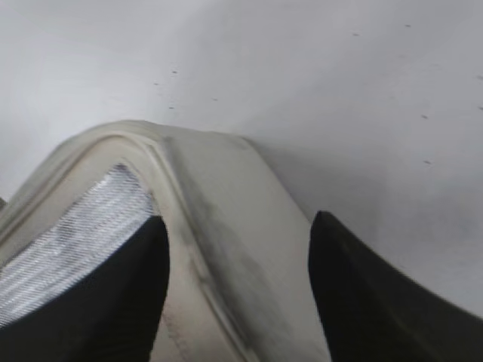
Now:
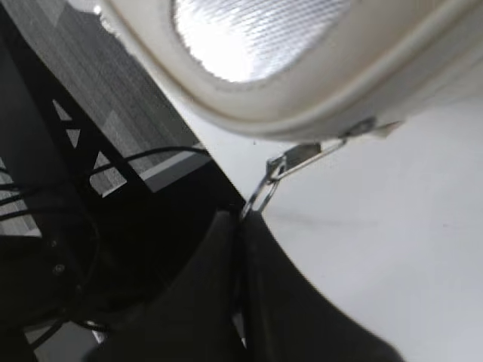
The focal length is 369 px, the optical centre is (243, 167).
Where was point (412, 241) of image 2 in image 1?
out of view
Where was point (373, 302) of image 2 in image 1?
out of view
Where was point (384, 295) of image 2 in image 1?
out of view
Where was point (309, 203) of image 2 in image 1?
out of view
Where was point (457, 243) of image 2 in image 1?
out of view
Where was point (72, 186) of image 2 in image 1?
out of view
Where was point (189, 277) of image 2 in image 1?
on the gripper
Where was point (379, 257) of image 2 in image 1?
out of view
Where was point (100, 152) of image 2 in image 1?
out of view
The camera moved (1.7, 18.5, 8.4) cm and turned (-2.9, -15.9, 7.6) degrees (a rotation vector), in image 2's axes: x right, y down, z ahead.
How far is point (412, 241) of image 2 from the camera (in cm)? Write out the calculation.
Match in image 1: out of view, so can't triangulate
Depth by eye ≈ 20.9 cm
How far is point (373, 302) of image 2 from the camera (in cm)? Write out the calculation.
Match in image 1: out of view, so can't triangulate
Depth by eye ≈ 22.9 cm
